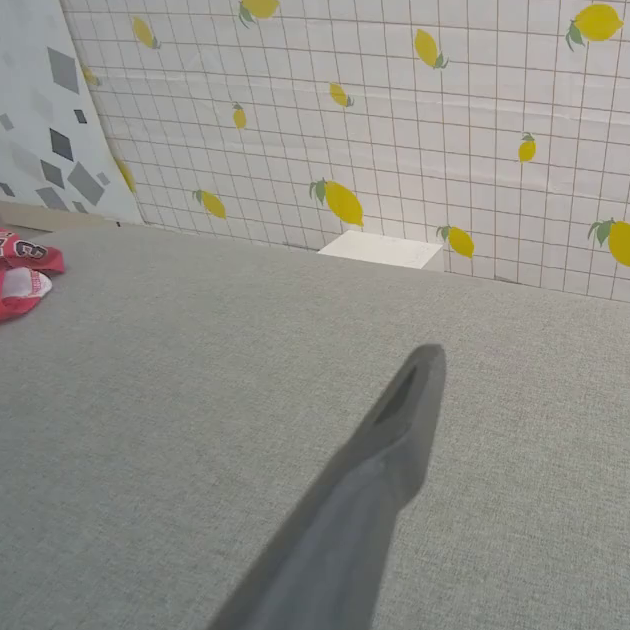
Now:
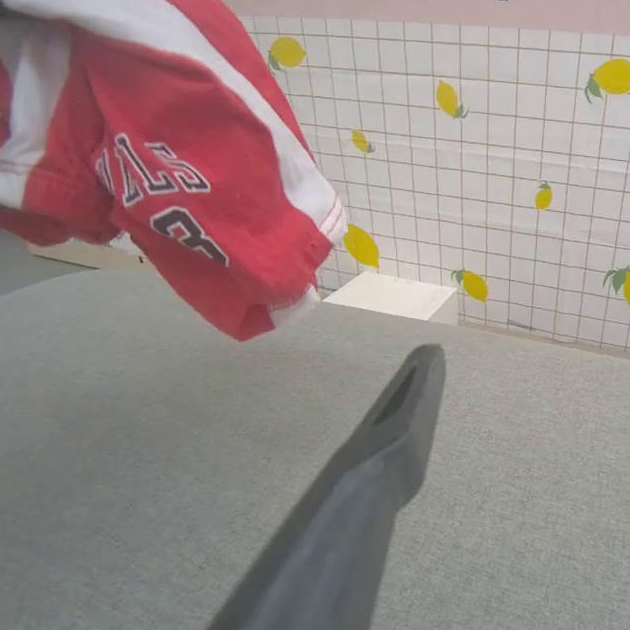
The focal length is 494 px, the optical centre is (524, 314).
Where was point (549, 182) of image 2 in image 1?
[532, 134]
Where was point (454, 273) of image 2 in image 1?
[439, 230]
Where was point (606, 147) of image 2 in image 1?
[588, 96]
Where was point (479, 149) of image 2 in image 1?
[460, 100]
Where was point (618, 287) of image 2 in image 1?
[602, 240]
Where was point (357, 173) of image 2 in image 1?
[337, 128]
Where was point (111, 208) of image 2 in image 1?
moved
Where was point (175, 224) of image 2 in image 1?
moved
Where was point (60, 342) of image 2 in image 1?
[48, 294]
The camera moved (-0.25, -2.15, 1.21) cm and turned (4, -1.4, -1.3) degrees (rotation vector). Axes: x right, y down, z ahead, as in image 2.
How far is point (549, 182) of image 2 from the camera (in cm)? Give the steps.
In image 1: (532, 134)
Lens distortion: small
Corrected for the turn = (532, 134) rotated by (-4, 1.4, 1.3) degrees = (547, 172)
Parallax in y = 172 − 182 = -10 px
Pixels from centre = 172 − 314 = -142 px
Depth = (focal length × move down − pixels from centre × move ahead) ÷ parallax = (494 × (-2.15) − (-142) × 1.21) ÷ (-10) = (-1062.1 − (-171.82)) ÷ (-10) = -890.28 ÷ (-10) = 89.0 cm
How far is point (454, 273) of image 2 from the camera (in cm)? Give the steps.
In image 1: (439, 230)
Lens distortion: small
Corrected for the turn = (439, 230) rotated by (-4, 1.4, 1.3) degrees = (454, 264)
Parallax in y = 264 − 273 = -9 px, too small to triangulate
Estimated depth ≈ 101.7 cm
